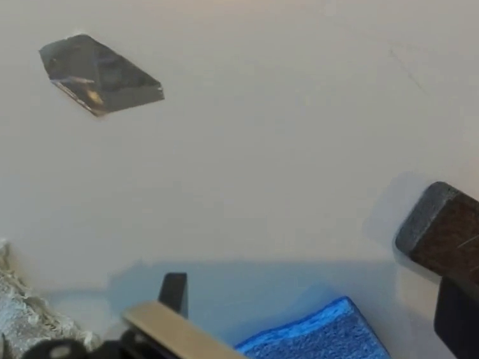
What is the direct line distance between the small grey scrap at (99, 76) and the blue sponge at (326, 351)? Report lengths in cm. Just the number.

23.3

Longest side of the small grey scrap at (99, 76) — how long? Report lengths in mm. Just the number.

63

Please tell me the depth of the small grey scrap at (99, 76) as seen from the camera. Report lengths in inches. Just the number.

11.3

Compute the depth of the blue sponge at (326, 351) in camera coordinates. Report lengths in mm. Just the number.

324

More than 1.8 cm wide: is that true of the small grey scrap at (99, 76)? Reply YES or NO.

YES

